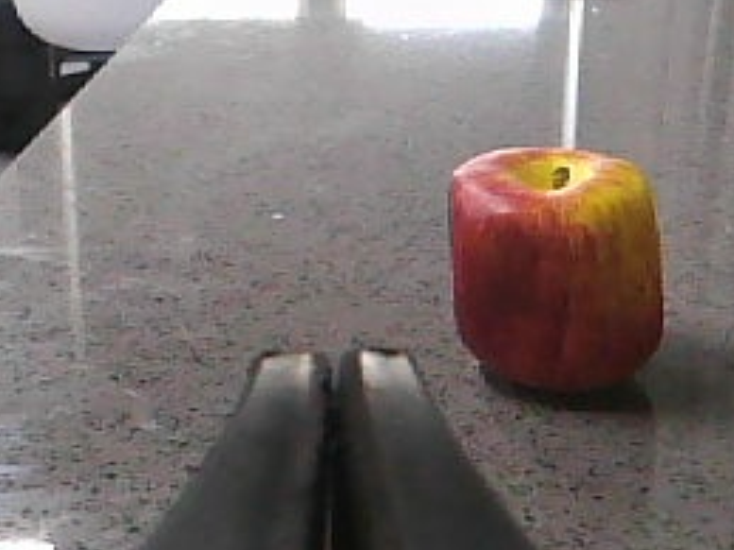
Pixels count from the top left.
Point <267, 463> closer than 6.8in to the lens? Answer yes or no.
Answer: yes
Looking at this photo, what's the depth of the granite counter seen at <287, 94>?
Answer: It's roughly 70.3cm from the lens.
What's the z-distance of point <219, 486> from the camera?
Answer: The camera is 9.9cm from point <219, 486>.
